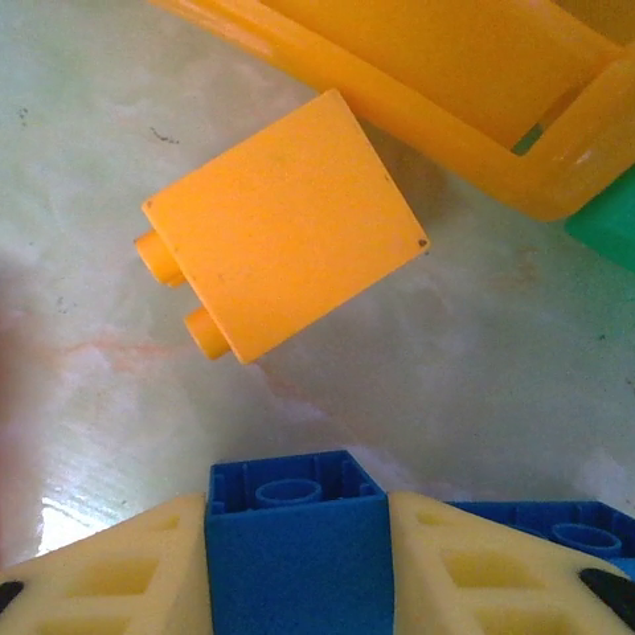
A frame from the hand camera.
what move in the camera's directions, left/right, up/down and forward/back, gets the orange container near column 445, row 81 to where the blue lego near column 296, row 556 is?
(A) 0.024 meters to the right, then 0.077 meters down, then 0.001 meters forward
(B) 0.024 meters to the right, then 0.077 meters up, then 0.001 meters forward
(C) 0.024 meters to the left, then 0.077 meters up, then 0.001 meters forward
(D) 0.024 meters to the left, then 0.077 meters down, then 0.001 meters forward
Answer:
(D) 0.024 meters to the left, then 0.077 meters down, then 0.001 meters forward
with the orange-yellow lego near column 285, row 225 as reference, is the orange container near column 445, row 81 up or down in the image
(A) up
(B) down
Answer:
(A) up
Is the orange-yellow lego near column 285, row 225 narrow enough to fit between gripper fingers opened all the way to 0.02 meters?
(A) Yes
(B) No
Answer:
(B) No
